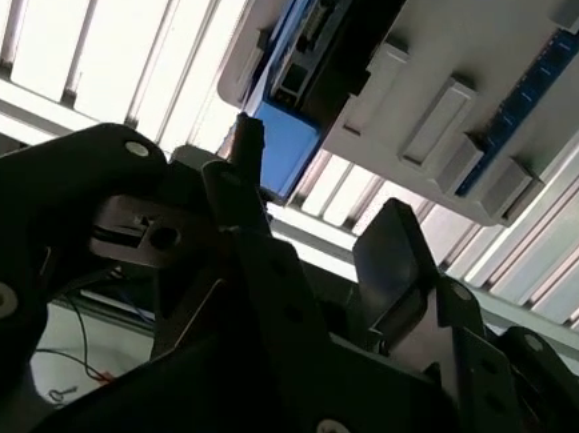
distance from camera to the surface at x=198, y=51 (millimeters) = 304
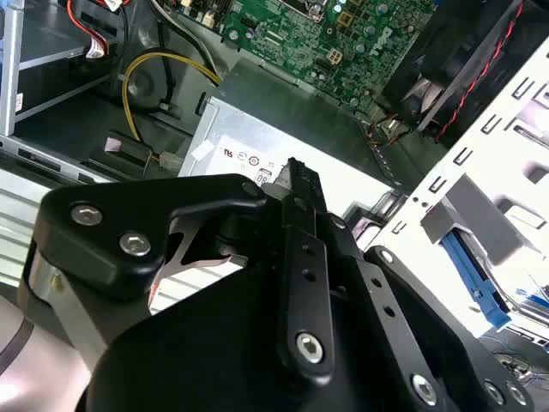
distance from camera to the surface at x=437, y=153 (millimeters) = 209
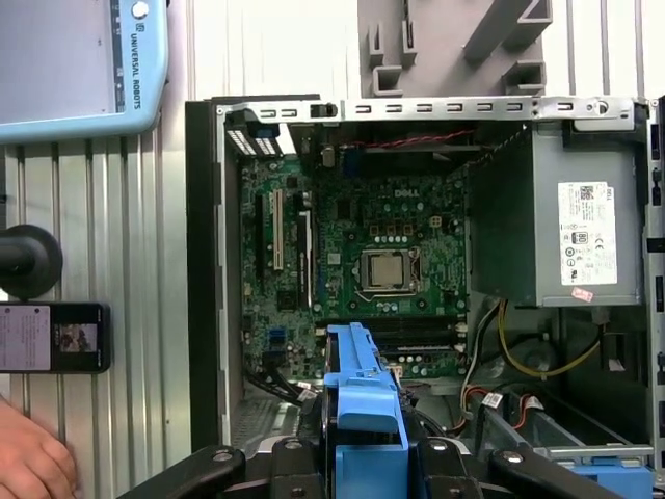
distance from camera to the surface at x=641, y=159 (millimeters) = 302
